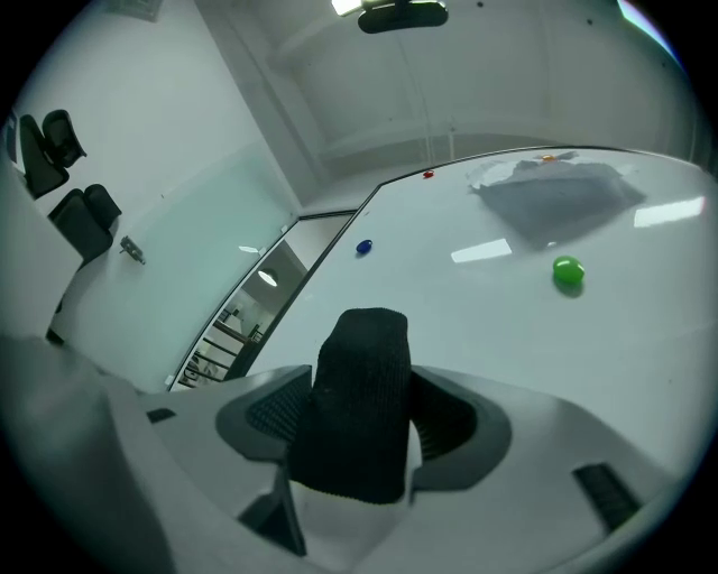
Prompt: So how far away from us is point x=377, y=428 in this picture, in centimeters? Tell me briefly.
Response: The z-distance from the camera to point x=377, y=428 is 8.1 centimeters.

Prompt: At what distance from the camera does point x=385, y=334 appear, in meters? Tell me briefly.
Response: In this image, the depth of point x=385, y=334 is roughly 0.112 meters.

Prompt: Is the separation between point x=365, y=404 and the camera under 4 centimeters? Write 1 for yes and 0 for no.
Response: 0

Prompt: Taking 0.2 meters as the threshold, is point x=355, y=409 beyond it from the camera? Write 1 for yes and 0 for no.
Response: 0

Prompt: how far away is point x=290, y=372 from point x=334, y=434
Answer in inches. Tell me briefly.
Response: Between point x=334, y=434 and point x=290, y=372, the distance is 1.8 inches.

